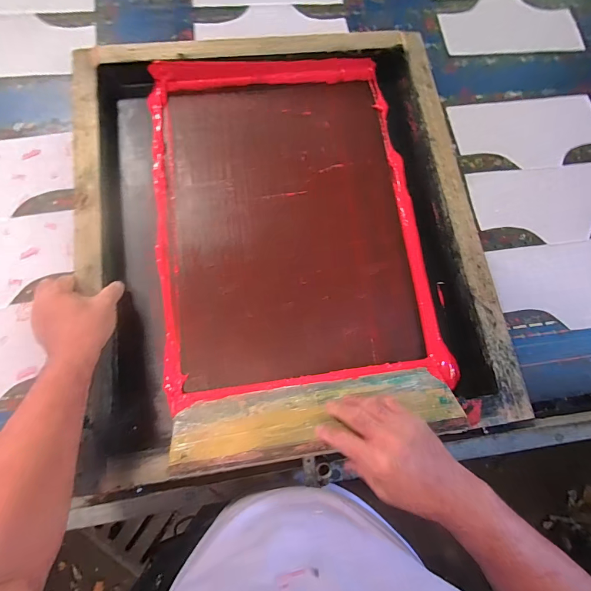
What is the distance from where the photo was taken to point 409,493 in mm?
368

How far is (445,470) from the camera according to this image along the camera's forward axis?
1.213ft

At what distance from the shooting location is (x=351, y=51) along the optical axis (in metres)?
0.632

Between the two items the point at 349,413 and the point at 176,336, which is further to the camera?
the point at 176,336

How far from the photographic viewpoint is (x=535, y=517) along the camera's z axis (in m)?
1.431

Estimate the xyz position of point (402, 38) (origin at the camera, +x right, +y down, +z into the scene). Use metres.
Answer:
(0.206, -0.494, 0.653)

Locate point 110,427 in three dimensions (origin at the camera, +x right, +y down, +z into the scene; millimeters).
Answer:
(-255, 183, 469)

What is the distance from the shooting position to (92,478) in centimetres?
44.5

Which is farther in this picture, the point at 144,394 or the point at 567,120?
the point at 567,120

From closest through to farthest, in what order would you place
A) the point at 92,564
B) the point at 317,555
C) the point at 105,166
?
the point at 317,555 → the point at 105,166 → the point at 92,564

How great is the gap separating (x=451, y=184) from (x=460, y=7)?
1.640 feet

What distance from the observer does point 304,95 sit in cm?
66.5

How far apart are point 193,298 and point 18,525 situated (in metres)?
0.324

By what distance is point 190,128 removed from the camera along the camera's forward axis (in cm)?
62.3

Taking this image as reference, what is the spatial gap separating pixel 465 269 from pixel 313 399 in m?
0.322

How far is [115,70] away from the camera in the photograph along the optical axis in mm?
598

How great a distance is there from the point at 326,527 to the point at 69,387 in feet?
1.084

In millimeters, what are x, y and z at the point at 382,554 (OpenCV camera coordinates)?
(88, 260, 342)

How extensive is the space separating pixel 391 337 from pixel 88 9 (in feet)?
2.877

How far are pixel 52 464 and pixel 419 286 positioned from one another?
1.776 ft

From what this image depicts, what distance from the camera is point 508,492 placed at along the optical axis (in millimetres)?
1457

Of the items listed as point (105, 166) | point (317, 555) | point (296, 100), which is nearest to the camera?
point (317, 555)
